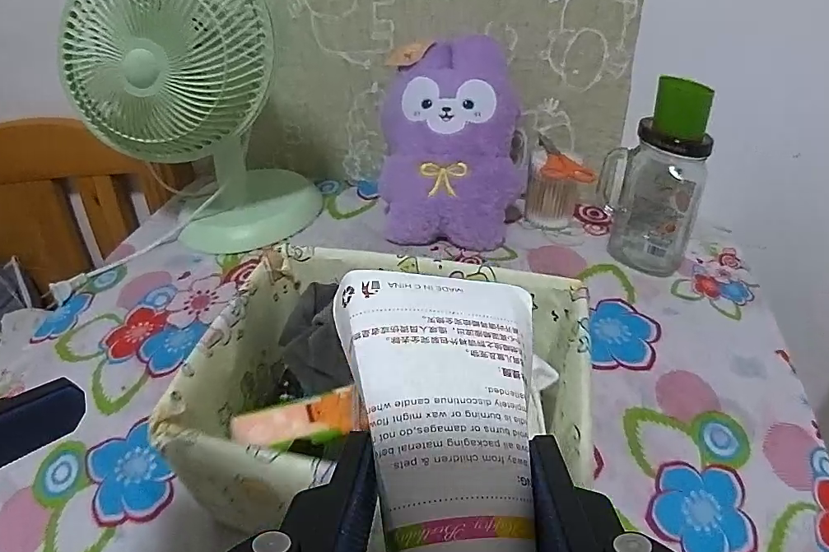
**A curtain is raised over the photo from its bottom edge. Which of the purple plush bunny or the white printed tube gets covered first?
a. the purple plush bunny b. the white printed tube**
b

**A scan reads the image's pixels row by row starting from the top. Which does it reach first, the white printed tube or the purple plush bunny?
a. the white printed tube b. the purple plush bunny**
b

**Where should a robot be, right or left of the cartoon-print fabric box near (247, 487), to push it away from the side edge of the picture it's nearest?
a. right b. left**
b

